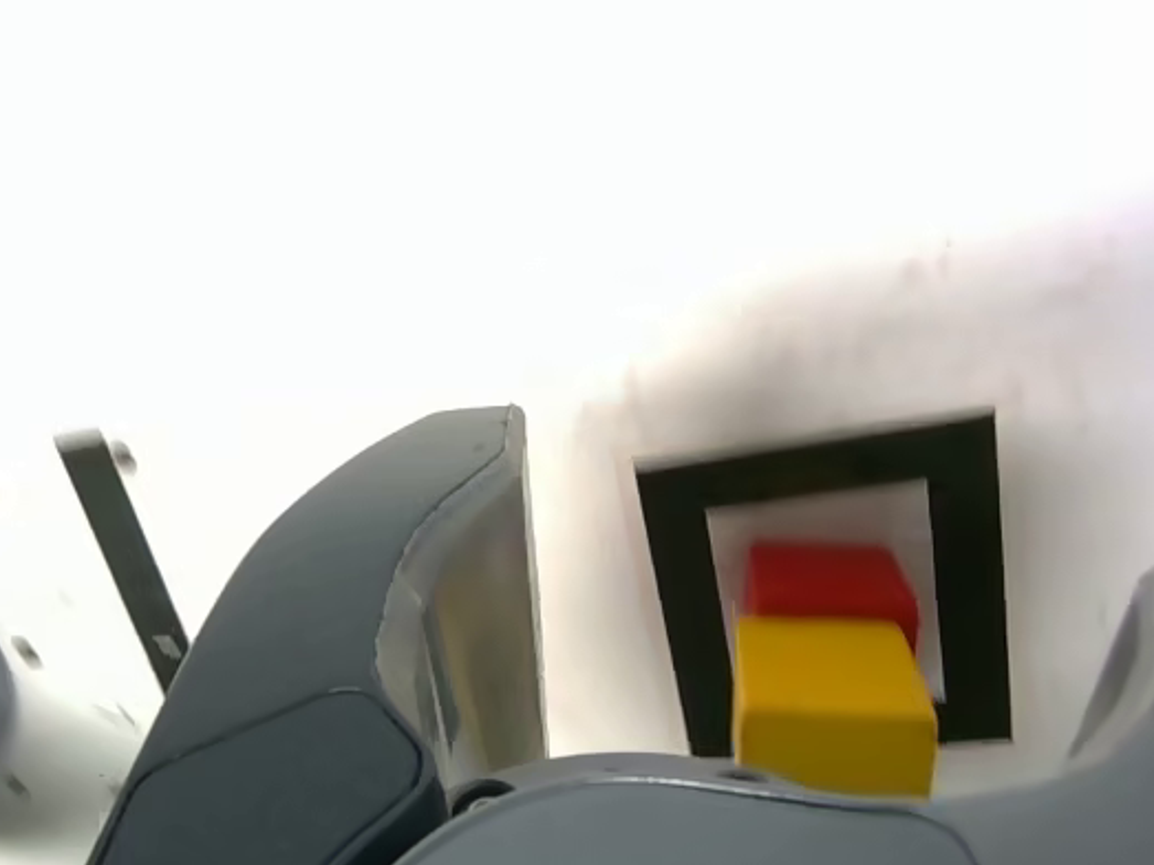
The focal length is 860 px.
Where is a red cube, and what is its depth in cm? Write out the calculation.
Location: (795, 581)
Opposite edges: (748, 566), (916, 604)
Apparent size = √((916 - 748)² + (604 - 566)²) = 172 px
Physical size ≈ 4.4 cm
Distance = focal length · physical size / apparent size = 860 · 4.4 / 172 = 22.0 cm
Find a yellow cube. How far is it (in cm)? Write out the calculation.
Location: (835, 713)
Opposite edges: (736, 703), (932, 709)
Apparent size = √((932 - 736)² + (709 - 703)²) = 196 px
Physical size ≈ 4.1 cm
Distance = focal length · physical size / apparent size = 860 · 4.1 / 196 = 18.0 cm
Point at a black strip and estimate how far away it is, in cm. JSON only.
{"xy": [93, 473], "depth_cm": 29.3}
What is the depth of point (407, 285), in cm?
24.8
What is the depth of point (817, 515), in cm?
24.7
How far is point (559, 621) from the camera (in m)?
0.276
